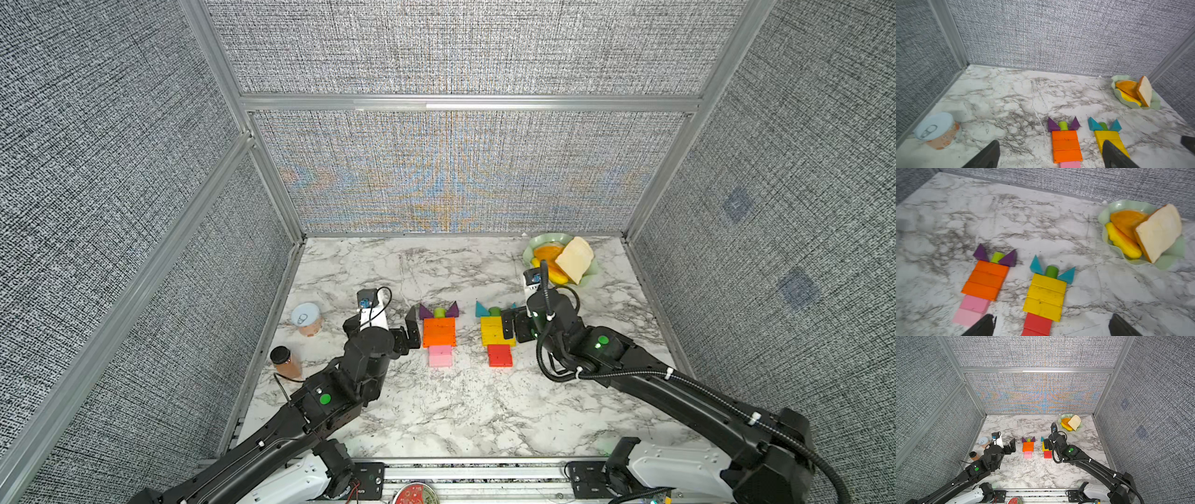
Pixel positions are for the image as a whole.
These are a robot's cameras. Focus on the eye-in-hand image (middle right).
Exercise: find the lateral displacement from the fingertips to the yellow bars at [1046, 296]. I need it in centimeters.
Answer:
left: 2
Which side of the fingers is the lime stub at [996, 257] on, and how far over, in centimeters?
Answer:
left: 17
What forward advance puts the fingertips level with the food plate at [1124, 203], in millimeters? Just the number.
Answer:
365
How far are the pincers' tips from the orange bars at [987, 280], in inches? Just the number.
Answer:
11
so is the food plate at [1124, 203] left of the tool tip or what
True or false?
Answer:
False.
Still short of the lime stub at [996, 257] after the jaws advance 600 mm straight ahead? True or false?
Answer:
False.
